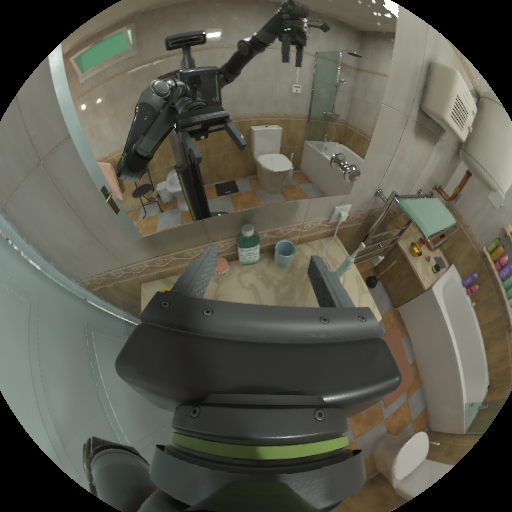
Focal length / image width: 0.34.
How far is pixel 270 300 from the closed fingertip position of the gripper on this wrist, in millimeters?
447

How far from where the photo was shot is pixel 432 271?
100.8 cm

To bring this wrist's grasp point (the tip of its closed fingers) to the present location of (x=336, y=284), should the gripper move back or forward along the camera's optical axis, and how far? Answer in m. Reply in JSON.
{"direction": "back", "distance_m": 0.048}

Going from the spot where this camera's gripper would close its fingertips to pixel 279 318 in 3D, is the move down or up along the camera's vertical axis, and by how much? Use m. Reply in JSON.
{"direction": "down", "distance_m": 0.022}

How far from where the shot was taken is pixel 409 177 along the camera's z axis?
52.2 centimetres

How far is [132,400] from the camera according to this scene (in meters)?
0.470

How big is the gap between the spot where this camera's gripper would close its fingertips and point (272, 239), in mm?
479

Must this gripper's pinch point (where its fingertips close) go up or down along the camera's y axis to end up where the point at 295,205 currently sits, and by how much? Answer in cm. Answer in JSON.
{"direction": "up", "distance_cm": 16.1}

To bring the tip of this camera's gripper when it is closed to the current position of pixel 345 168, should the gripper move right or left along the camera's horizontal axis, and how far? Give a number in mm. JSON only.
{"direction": "right", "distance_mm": 141}

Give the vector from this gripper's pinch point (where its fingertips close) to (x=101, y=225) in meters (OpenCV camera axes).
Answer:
(-0.425, -0.086, 0.172)

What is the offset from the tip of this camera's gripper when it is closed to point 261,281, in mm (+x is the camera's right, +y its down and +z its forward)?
(13, 88, 458)

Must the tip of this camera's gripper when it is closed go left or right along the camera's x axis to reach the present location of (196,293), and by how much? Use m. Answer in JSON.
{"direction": "left", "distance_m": 0.046}

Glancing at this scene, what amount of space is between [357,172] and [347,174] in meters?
0.019

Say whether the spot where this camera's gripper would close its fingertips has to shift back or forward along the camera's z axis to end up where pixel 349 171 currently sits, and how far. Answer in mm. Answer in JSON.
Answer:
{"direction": "forward", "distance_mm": 58}

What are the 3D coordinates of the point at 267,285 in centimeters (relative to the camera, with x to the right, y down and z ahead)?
(4.1, 10.5, 61.3)

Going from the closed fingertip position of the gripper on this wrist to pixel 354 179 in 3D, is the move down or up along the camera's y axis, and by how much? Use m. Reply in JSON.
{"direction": "up", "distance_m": 0.128}

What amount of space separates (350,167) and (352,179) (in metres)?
0.022

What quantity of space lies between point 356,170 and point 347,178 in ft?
0.068

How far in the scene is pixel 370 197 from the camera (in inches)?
22.88

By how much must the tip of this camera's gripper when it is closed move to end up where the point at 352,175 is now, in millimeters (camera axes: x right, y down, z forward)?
(145, -131, 62)
